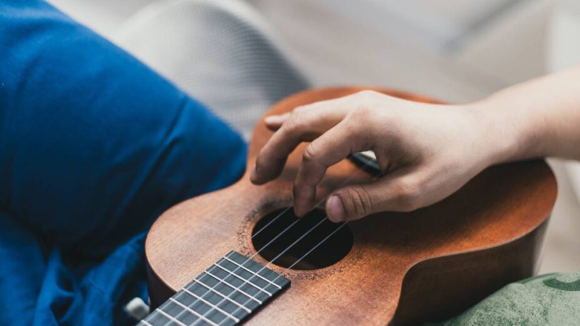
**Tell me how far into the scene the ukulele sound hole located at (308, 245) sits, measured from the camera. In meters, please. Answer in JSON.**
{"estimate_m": 0.591}

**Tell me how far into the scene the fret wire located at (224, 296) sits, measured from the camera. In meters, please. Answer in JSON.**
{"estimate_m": 0.516}

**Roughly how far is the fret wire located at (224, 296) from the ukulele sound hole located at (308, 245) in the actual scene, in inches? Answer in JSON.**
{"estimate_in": 3.6}

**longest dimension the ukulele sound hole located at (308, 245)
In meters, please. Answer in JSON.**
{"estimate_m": 0.060}

